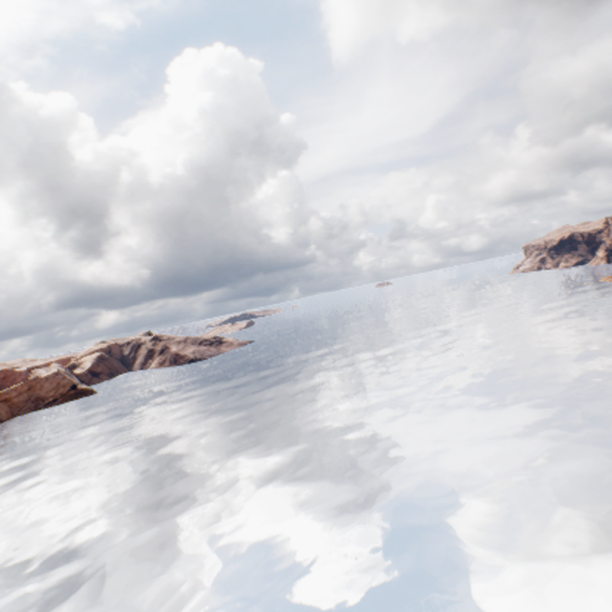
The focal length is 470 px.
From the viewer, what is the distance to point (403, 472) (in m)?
34.6

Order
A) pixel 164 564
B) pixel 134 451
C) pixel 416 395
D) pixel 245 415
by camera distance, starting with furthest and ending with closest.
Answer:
pixel 245 415, pixel 134 451, pixel 416 395, pixel 164 564

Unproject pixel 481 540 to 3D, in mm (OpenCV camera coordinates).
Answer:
(9119, 12159, 24678)

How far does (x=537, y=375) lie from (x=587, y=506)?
26.8 m

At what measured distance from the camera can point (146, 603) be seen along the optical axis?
26.3m

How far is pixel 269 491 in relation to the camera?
121 ft

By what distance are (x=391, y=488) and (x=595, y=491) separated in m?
12.2

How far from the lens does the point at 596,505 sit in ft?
82.8

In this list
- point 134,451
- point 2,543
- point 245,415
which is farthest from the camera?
point 245,415

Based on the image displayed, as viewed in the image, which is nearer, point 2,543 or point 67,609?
point 67,609

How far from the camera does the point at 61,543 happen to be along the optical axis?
36.3m

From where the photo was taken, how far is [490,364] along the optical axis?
5881cm

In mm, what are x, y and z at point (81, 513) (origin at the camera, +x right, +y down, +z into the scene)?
(-18700, 17457, 41155)

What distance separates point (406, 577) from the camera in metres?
23.3

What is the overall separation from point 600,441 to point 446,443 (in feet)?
35.6

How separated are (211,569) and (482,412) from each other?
87.8 feet

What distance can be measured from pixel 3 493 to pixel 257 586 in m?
39.9

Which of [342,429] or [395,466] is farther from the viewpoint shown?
[342,429]

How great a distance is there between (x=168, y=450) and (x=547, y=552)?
41352 mm

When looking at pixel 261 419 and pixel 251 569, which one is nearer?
pixel 251 569

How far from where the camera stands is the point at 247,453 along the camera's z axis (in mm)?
46621

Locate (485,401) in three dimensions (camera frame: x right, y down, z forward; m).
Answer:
(17.49, 9.36, 45.55)

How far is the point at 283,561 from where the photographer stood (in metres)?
27.2
